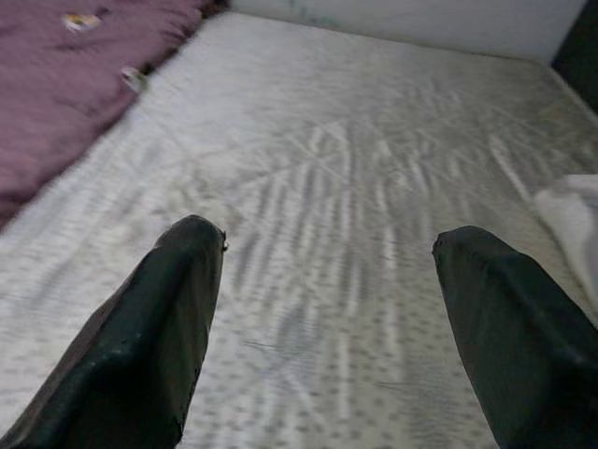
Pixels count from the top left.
> Could you estimate how far point (347, 376) is from the camera?
about 0.424 m
> Depth to point (374, 141), please.
about 0.780 m
> What distance separates point (355, 59) from the camera?
about 1.074 m
> Judging from the image, how far is point (58, 211) from point (347, 376)?
about 0.453 m
> What's the depth to point (469, 235)?
about 0.090 m
> Point (352, 309) — depth?
about 0.488 m
> Along the viewing direction, how far away is point (501, 137)?
about 0.858 m
